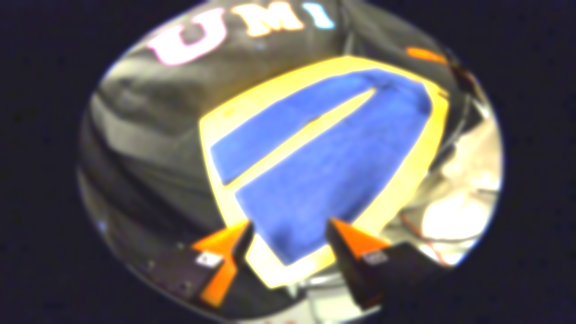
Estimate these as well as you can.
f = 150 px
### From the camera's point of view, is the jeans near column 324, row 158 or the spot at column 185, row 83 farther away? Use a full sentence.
Out of the spot at column 185, row 83 and the jeans near column 324, row 158, the one further from the camera is the spot at column 185, row 83.

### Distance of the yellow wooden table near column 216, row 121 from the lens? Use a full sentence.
From where the picture was taken, the yellow wooden table near column 216, row 121 is about 48.2 cm away.

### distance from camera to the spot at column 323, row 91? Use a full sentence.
The distance from the camera to the spot at column 323, row 91 is 42.4 cm.

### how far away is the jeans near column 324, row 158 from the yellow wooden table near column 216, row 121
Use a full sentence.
The 3D distance between the yellow wooden table near column 216, row 121 and the jeans near column 324, row 158 comes to 43.9 cm.

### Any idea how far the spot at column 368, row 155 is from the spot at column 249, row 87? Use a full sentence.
As the crow flies, the spot at column 368, row 155 to the spot at column 249, row 87 is 60.6 cm.

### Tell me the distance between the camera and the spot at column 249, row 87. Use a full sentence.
The spot at column 249, row 87 is at a depth of 56.9 cm.

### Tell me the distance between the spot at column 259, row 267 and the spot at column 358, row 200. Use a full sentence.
Taking depth into account, the spot at column 259, row 267 and the spot at column 358, row 200 are 21.7 cm apart.

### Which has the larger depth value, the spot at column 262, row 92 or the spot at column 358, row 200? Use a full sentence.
In terms of distance to the camera, between the spot at column 262, row 92 and the spot at column 358, row 200 the larger belongs to the spot at column 262, row 92.

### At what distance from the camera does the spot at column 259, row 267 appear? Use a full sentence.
From the lens, the spot at column 259, row 267 is about 18.7 cm away.

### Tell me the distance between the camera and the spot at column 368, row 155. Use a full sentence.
The z-distance from the camera to the spot at column 368, row 155 is 24.6 cm.

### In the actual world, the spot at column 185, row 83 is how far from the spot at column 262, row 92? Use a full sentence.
The real-world distance between the spot at column 185, row 83 and the spot at column 262, row 92 is approximately 33.9 cm.

